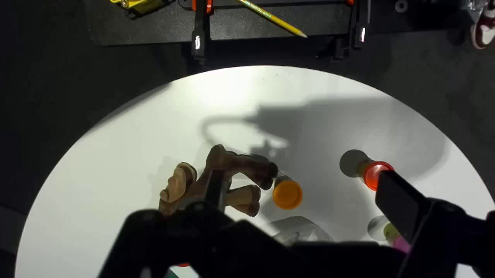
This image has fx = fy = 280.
- How wide does the orange-lidded tub at (288, 195) measure (millimetres)?
- 53 mm.
- distance from the toy moose at (227, 163) to the round white table at (127, 146) (millimetres)?
- 196 mm.
